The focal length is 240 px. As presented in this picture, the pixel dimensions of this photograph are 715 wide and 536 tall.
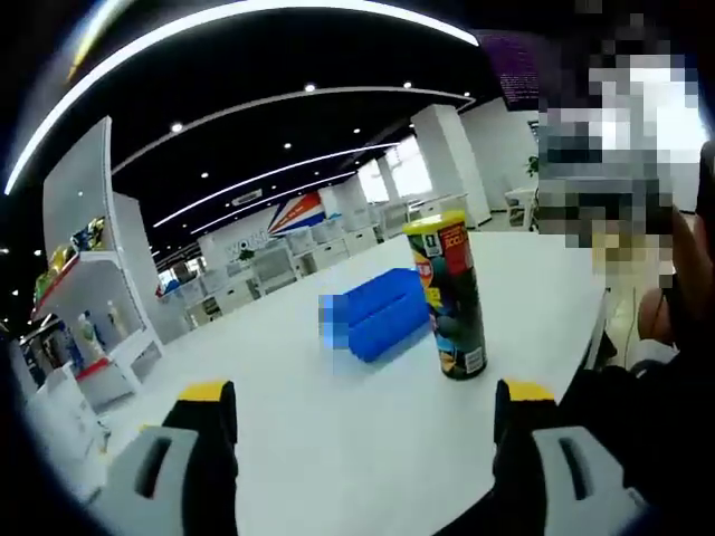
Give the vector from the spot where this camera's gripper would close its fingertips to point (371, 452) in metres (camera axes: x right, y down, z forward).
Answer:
(0.010, 0.154, 0.084)

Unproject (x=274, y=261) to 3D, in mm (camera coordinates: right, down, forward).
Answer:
(-967, -110, 2382)

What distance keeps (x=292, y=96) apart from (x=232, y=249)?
4177 mm

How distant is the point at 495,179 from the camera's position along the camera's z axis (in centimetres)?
424.4

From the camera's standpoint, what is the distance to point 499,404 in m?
0.079

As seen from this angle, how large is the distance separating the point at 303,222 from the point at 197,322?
4.157 metres

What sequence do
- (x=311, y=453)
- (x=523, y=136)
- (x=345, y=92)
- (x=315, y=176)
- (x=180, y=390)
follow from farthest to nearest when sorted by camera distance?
(x=315, y=176)
(x=523, y=136)
(x=345, y=92)
(x=180, y=390)
(x=311, y=453)

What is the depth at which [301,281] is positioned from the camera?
1163mm

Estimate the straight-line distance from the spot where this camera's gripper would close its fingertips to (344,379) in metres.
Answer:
0.268

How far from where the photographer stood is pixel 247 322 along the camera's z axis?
825mm

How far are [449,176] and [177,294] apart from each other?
483.1cm

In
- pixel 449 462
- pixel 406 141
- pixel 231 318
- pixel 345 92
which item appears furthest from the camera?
pixel 406 141

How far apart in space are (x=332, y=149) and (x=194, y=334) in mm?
5430

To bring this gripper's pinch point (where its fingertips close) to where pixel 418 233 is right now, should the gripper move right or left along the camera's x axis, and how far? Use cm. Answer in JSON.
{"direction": "right", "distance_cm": 5.6}

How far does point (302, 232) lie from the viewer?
2536mm

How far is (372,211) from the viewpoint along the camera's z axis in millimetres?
2897

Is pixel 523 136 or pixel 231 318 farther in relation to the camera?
pixel 523 136

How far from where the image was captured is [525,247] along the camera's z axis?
0.591 meters

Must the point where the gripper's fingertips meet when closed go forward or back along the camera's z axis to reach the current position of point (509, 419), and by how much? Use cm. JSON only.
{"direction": "back", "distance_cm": 6.2}

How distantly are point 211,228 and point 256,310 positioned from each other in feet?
17.574

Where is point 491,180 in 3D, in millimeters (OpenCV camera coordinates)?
(2771, -2017, 4353)

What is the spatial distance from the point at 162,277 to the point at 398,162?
22.602ft

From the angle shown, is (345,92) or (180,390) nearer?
(180,390)

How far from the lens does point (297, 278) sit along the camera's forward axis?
2506mm

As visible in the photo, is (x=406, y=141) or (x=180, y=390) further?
(x=406, y=141)

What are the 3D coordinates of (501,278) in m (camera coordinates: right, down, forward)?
(0.319, 0.015, 0.486)

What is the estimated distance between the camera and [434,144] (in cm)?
410.7
